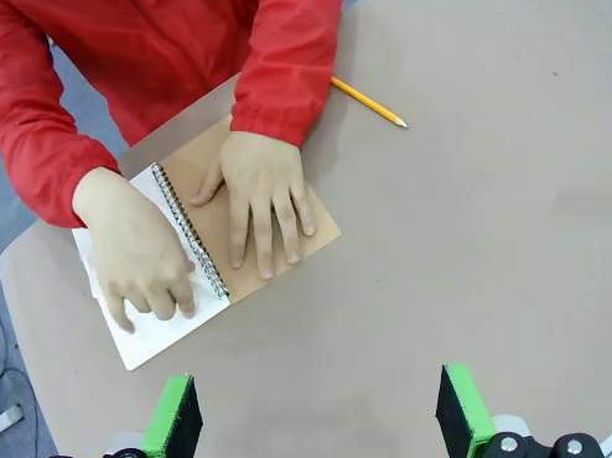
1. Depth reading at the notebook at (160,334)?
46.1 cm
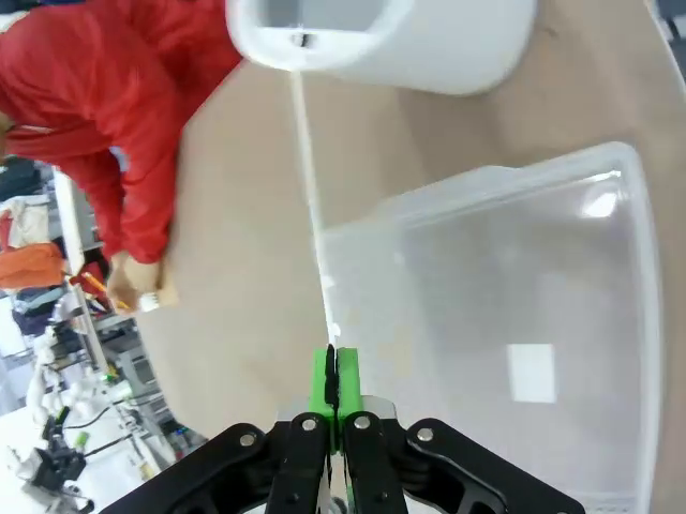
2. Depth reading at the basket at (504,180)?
24.4 cm
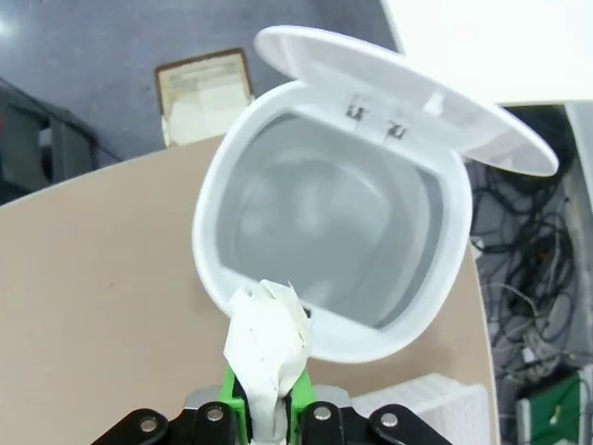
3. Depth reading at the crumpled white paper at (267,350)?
11.7 cm
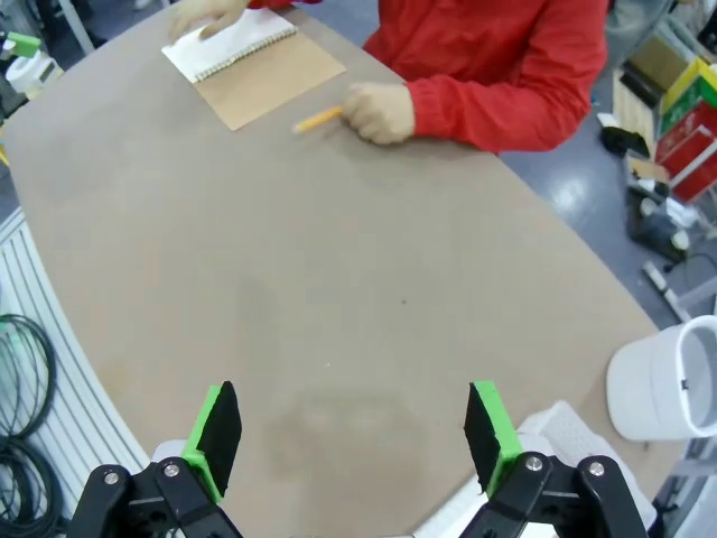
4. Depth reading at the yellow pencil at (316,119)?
52.6 cm
